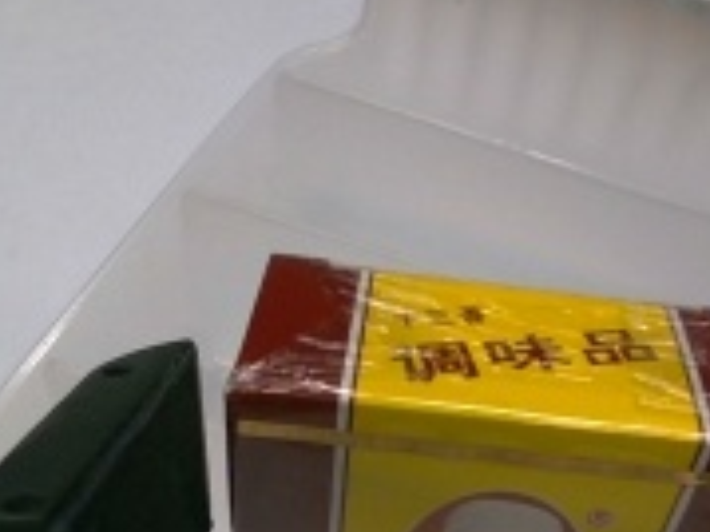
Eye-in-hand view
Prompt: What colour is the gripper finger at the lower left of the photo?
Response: Dark green

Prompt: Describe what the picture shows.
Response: A shiny yellow and dark red box with Chinese characters on it sits by a translucent plastic surface, with a dark green gripper finger at the lower left.

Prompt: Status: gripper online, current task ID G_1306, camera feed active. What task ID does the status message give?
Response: G_1306

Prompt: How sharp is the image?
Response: The image is rather soft and blurry, with little fine detail.

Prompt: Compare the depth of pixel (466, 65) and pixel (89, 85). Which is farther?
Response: Pixel (89, 85).

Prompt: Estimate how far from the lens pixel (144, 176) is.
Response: 28.7 cm.

